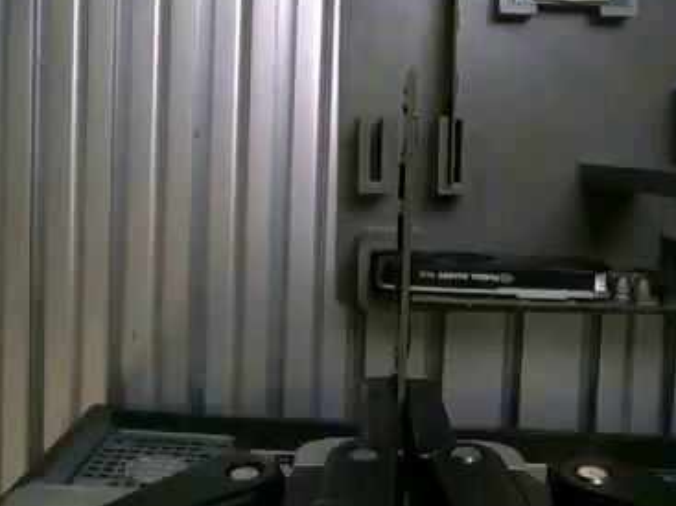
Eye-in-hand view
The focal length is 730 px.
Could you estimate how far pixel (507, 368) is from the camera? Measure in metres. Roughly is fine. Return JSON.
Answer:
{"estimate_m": 0.37}
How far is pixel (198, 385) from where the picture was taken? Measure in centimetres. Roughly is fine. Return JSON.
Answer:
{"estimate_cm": 37}
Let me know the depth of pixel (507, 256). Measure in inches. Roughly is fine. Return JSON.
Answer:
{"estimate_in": 13}
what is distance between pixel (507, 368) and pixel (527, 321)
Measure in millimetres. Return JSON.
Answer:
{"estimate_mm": 26}
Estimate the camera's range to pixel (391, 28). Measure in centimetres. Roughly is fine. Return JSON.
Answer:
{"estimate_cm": 34}
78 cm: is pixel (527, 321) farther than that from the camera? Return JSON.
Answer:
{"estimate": false}
